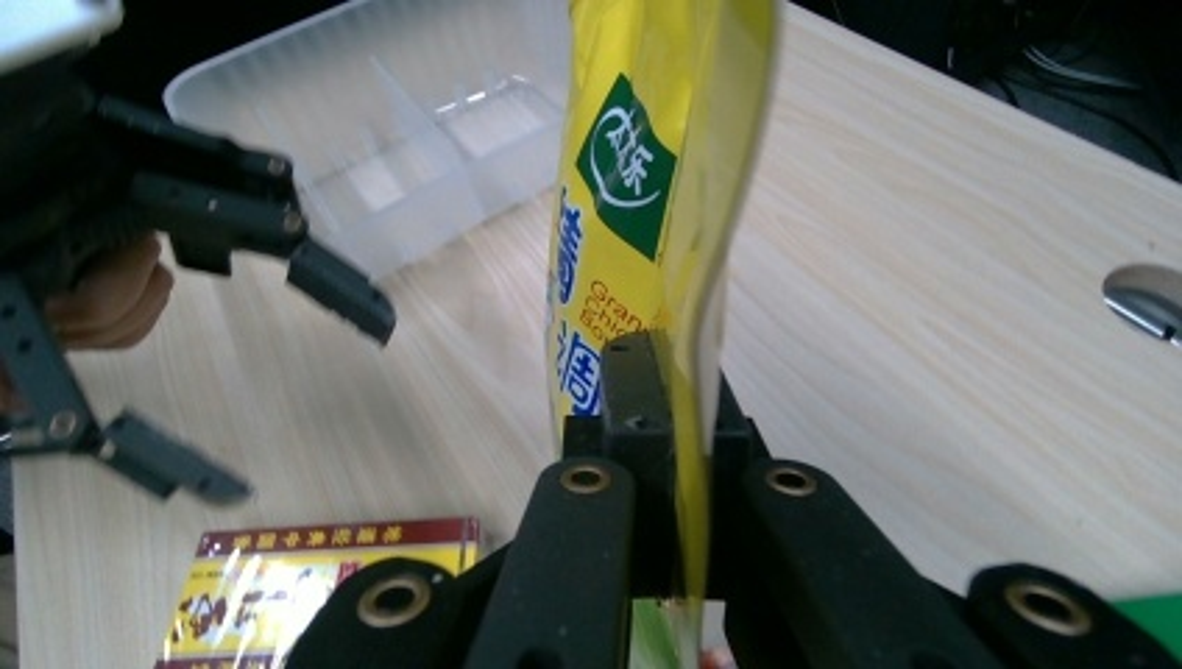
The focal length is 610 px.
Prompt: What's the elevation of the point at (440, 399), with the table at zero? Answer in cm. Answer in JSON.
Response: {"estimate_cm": 0.0}

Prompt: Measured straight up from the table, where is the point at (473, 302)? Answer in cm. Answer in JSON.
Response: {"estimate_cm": 0.0}

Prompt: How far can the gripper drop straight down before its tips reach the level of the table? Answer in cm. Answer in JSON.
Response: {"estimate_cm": 16.0}

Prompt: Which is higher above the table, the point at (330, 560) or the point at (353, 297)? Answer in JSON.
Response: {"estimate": "point at (353, 297)"}

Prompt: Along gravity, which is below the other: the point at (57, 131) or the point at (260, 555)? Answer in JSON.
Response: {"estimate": "point at (260, 555)"}

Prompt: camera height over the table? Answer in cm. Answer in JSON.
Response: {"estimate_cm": 25.5}

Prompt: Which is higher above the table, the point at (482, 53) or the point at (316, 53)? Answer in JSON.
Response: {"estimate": "point at (316, 53)"}

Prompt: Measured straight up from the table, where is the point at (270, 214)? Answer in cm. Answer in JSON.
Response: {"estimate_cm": 13.3}

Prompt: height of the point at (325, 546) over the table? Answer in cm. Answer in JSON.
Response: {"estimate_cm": 2.4}

